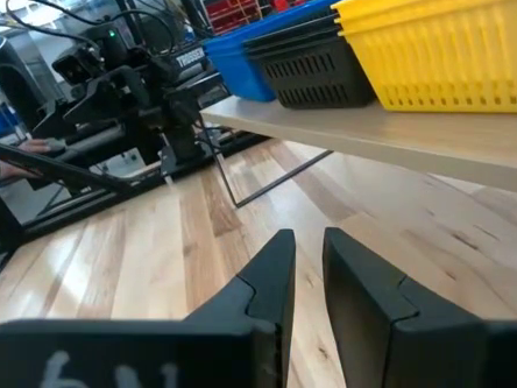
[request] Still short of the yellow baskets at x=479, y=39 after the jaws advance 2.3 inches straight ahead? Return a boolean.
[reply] True
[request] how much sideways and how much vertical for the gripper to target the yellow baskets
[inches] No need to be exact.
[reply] 3 to the right, then 2 up
